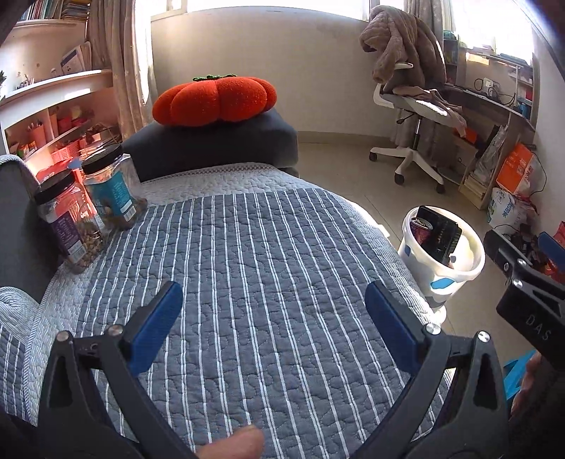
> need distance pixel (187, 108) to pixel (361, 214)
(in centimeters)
44.8
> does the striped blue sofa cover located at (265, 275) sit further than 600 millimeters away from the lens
no
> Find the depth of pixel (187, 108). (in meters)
0.428
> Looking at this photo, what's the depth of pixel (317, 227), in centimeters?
37.0
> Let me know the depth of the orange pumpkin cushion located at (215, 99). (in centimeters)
43.4
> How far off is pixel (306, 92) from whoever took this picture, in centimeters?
133.3
